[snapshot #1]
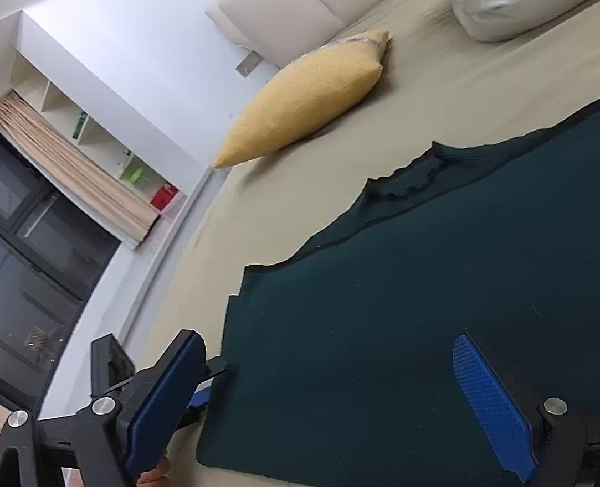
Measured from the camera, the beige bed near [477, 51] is 16.3 in away.
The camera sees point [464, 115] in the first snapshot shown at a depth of 13.6 in.
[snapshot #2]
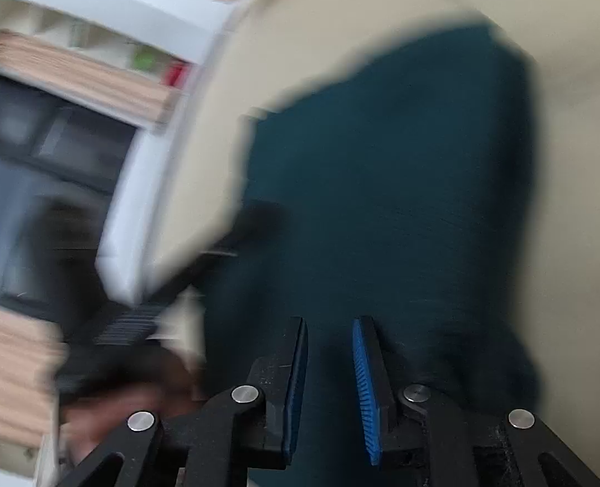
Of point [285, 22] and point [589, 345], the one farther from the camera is point [285, 22].
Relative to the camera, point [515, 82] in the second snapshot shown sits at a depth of 4.4 in.
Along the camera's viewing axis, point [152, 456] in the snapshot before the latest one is 2.8 in out.
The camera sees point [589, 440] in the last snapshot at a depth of 2.4 in.
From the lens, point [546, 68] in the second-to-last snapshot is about 10.8 in away.
